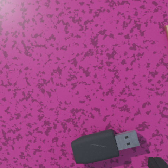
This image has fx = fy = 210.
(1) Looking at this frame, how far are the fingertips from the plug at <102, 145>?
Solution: 2.4 cm.
